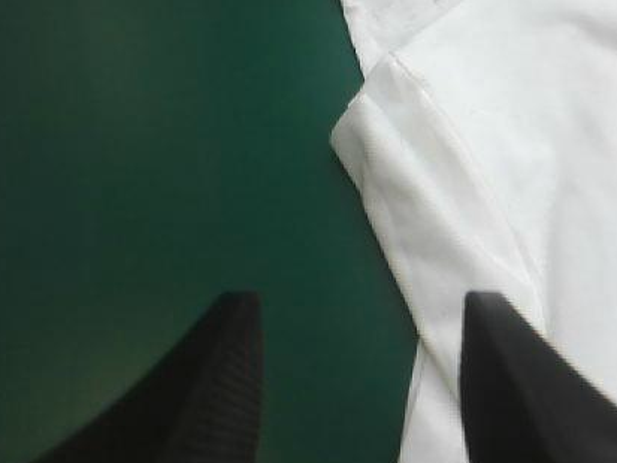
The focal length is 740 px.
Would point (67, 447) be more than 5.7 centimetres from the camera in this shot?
Yep.
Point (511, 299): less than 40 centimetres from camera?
Yep.
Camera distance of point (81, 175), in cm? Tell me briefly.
Depth: 38.2 centimetres.
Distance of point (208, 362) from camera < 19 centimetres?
Yep.
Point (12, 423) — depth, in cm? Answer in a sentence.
Its depth is about 36.7 centimetres.
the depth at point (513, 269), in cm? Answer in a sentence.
It's about 33.0 centimetres away.
